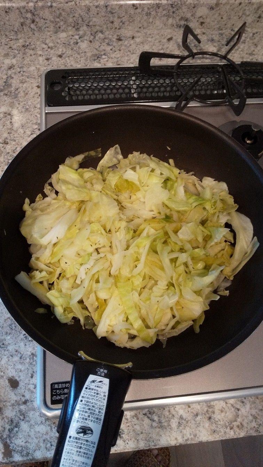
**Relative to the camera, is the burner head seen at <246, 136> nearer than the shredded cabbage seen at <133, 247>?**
No

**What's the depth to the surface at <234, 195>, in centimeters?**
52.3 centimeters

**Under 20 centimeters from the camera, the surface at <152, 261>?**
No

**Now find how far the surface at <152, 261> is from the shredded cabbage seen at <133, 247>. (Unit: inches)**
1.1 inches

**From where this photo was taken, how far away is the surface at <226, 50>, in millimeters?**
638 millimeters

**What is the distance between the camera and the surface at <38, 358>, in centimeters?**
47.5 centimeters

